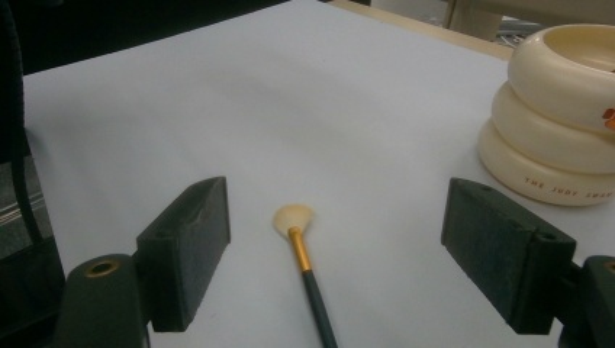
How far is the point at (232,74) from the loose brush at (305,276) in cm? Roughly 29.4 cm.
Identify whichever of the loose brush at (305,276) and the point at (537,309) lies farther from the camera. That's the loose brush at (305,276).
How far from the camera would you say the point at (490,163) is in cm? Close to 24.7 cm.
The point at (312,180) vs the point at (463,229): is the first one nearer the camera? No
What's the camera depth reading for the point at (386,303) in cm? The depth is 18.5 cm.
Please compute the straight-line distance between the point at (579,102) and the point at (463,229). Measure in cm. I'd say 15.2 cm.
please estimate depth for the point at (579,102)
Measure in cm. The camera is 18.0 cm from the point at (579,102).
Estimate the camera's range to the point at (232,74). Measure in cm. Its depth is about 39.8 cm.
